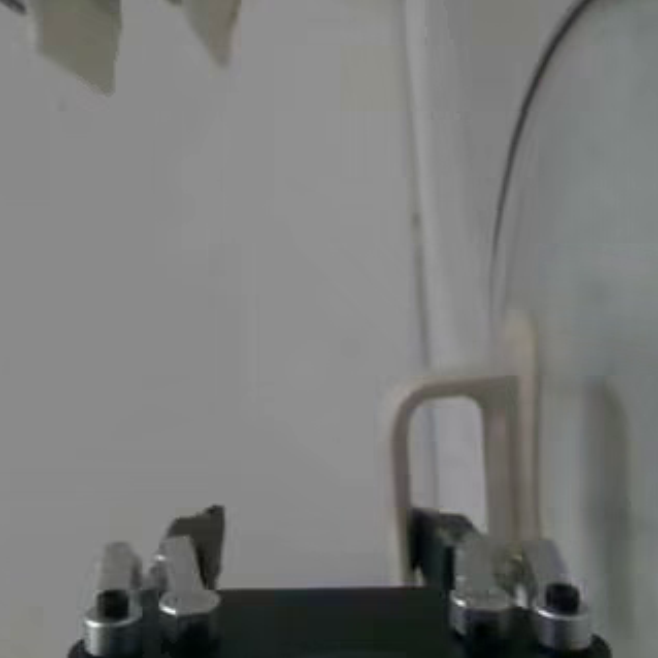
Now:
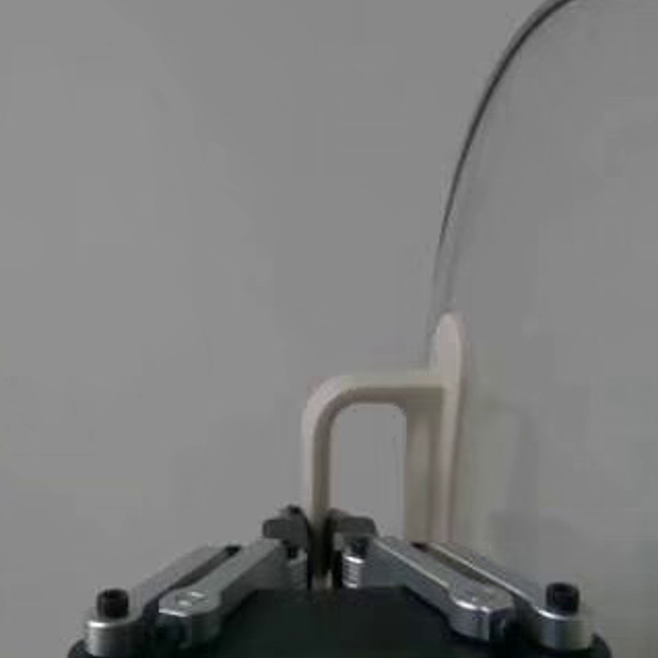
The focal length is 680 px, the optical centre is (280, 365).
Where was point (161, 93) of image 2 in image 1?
out of view
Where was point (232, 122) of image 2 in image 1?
out of view
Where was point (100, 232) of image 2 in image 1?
out of view
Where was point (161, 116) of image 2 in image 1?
out of view
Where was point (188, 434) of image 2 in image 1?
out of view
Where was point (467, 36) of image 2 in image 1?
[143, 106]
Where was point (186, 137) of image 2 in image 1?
out of view
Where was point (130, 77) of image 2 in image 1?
out of view
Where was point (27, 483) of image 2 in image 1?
out of view
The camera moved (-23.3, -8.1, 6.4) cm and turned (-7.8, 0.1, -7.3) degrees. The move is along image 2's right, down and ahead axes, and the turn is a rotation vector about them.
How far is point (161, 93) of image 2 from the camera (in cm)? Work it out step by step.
Match in image 1: out of view, so can't triangulate
Depth by eye: about 54.4 cm
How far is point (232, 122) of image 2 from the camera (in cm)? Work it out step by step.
Match in image 1: out of view, so can't triangulate
Depth by eye: about 54.4 cm
